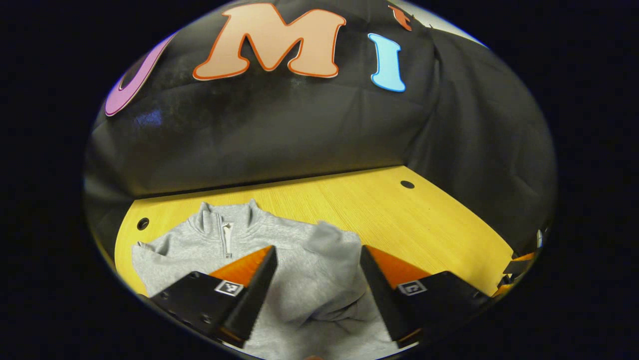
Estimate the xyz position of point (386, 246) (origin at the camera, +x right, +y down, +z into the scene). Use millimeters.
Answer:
(133, 148, 276)

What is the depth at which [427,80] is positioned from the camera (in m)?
0.394

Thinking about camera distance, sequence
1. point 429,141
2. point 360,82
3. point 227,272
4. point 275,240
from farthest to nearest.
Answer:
point 429,141, point 360,82, point 275,240, point 227,272

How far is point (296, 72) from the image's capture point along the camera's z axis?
0.917ft

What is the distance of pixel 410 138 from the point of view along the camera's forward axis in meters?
0.555

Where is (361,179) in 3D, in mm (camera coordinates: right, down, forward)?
(139, -9, 516)

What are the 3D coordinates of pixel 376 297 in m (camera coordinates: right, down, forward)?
(0.041, 0.095, 0.081)

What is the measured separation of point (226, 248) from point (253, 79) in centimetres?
38.7

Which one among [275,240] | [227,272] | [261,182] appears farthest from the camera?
[261,182]

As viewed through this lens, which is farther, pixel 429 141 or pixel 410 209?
pixel 429 141

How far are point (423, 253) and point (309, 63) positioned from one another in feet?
1.756

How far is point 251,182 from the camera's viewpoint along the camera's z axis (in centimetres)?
44.3

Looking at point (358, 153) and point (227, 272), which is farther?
point (358, 153)

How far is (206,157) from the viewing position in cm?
33.0

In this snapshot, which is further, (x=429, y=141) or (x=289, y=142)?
(x=429, y=141)

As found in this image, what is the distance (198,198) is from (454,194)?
1039 mm

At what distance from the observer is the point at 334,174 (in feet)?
1.756

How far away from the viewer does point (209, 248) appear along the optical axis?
217 millimetres

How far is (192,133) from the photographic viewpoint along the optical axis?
0.277m

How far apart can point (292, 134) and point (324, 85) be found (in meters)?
0.165

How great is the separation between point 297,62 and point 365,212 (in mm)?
433

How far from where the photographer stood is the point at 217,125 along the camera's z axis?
29.9 centimetres

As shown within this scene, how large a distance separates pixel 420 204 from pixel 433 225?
9.8cm
